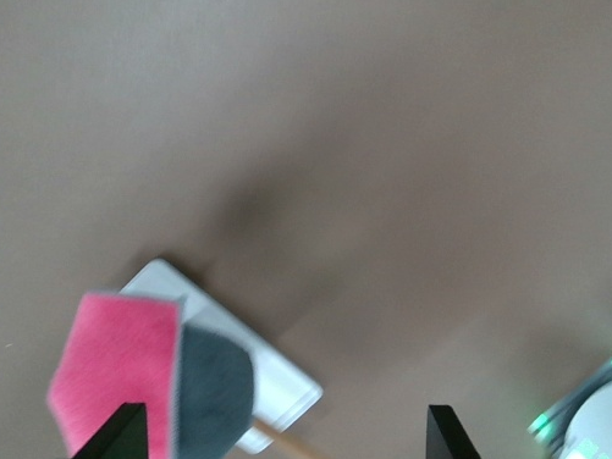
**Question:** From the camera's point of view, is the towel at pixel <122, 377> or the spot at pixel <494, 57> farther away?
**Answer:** The spot at pixel <494, 57>

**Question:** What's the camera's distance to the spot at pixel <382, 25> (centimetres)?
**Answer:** About 42.0 cm

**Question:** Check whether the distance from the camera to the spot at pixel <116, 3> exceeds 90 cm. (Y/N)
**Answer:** N

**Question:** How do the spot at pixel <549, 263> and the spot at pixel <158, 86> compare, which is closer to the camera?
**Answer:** The spot at pixel <158, 86>

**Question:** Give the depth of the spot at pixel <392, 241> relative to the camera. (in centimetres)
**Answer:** About 48.9 cm

